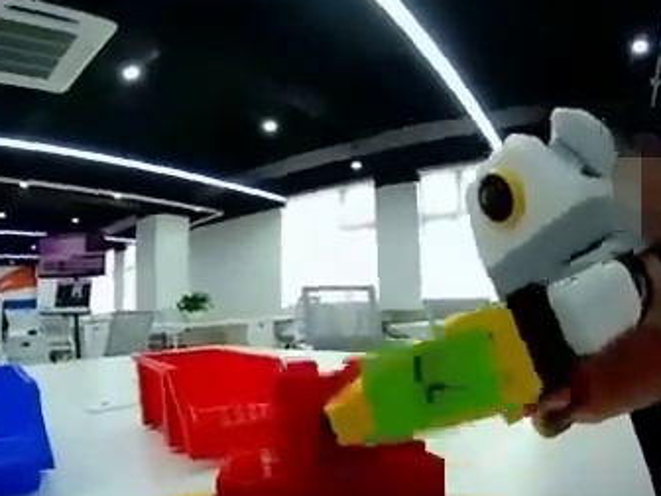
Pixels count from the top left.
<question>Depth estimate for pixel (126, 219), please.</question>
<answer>567.7 cm</answer>
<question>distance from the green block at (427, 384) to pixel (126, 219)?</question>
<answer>639.3 cm</answer>
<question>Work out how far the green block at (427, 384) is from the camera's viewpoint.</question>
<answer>7.6 cm</answer>
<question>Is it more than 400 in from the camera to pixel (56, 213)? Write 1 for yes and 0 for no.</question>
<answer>0</answer>
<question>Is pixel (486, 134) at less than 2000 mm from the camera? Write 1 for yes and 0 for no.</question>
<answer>0</answer>
